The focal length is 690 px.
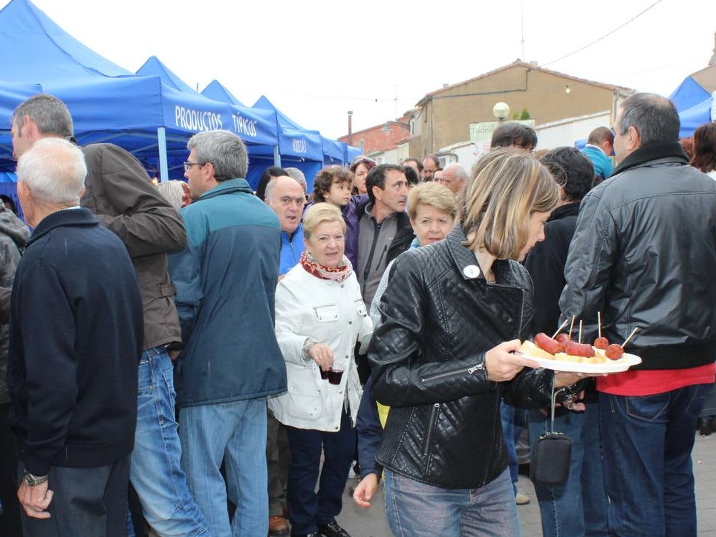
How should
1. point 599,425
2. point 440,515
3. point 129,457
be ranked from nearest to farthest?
point 440,515 < point 129,457 < point 599,425

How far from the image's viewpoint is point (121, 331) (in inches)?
95.9

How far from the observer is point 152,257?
2.99 meters

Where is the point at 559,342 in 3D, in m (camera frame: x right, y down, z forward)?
(0.61, 0.22, 2.11)

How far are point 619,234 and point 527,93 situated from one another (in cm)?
4264

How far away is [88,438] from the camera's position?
93.9 inches

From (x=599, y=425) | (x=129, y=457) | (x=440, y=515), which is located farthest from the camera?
(x=599, y=425)

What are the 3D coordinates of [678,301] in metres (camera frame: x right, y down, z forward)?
(1.27, 0.13, 2.79)

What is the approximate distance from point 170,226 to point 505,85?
141ft

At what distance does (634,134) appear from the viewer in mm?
3010

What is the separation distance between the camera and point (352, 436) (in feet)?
13.1

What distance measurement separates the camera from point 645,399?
282 cm

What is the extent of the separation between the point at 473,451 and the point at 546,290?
1639mm

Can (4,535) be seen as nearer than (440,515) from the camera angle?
No

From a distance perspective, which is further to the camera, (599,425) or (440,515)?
(599,425)

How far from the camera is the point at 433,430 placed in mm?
2085

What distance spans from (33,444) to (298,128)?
11751 mm

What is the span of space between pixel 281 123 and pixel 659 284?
29.6 ft

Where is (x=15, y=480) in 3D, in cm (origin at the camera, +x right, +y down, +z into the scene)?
(-157, 97, 311)

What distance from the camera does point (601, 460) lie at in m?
3.59

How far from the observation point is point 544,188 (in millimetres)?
2156

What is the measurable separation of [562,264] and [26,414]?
2528 millimetres

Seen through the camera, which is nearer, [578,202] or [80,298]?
[80,298]
